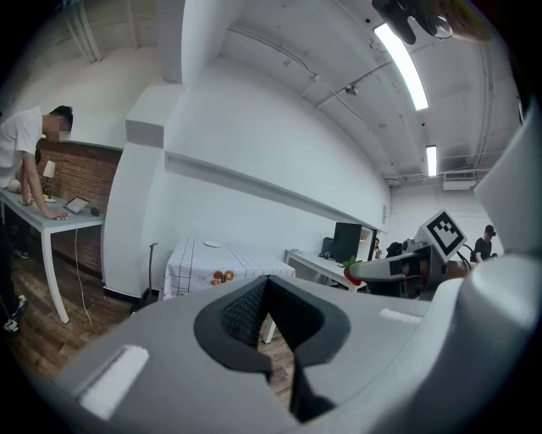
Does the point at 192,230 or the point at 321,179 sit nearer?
the point at 192,230

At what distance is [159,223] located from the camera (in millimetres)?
979

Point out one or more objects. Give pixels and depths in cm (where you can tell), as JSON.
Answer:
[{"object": "strawberry", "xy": [346, 273], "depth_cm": 17.2}, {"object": "person", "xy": [26, 152]}]

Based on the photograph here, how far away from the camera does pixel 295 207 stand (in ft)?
5.595

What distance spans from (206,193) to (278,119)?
1.272 m

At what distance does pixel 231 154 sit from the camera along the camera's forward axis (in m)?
1.144

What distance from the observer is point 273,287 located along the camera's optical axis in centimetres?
9.6

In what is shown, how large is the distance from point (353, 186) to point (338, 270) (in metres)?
1.926

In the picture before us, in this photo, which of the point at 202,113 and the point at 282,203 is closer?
the point at 202,113

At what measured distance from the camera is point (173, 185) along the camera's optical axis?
1.029 metres

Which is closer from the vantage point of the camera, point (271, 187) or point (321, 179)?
point (271, 187)

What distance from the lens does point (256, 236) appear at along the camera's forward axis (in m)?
1.445

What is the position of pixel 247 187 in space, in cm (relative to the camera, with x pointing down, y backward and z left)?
(-31.3, -138.6, 25.2)

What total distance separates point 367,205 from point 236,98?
3.219 m

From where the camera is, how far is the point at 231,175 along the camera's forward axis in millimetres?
1297

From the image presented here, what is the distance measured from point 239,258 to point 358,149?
11.105 ft

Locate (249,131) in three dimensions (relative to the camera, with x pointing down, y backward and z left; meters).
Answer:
(-0.908, -1.224, 0.226)

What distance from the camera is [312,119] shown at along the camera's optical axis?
5.627 feet
